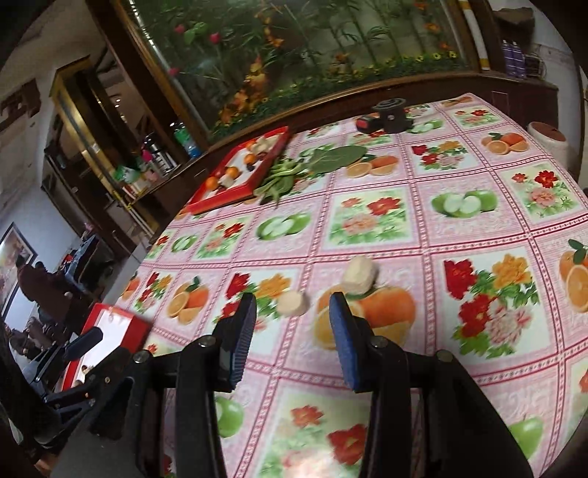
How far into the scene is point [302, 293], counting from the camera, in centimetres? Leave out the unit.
21.7
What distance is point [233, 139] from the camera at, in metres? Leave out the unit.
1.246
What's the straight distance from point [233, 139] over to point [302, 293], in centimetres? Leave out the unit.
128.5
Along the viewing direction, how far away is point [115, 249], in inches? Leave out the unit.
114.9
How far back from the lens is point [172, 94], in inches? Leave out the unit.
42.4
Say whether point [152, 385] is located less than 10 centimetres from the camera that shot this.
Yes.
